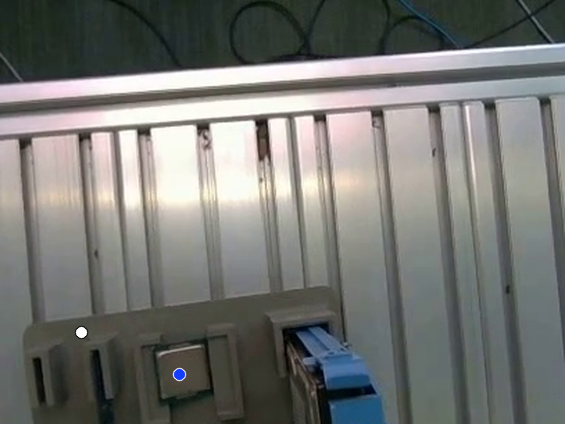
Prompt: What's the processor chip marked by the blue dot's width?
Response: ~0.032 m

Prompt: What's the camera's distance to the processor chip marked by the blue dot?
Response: ~0.351 m

